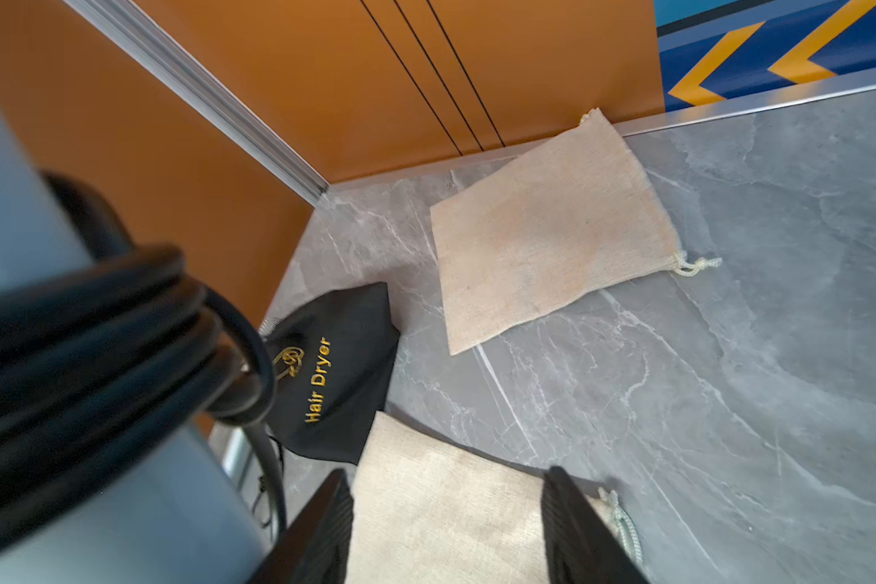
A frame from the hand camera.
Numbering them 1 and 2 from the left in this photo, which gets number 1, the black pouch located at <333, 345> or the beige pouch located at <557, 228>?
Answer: the black pouch
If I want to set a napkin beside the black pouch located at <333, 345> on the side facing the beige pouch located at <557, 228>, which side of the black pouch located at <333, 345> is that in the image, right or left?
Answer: right
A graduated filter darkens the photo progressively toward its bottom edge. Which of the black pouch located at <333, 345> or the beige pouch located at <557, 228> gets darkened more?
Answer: the black pouch
